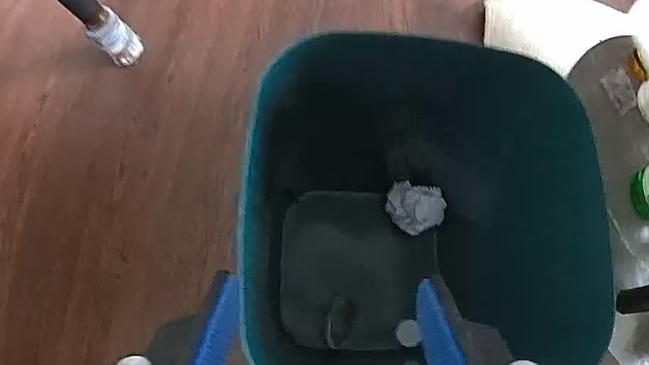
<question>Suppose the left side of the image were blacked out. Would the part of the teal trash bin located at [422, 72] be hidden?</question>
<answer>No.</answer>
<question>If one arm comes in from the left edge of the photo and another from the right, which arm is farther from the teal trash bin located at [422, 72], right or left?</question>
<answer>Left.</answer>
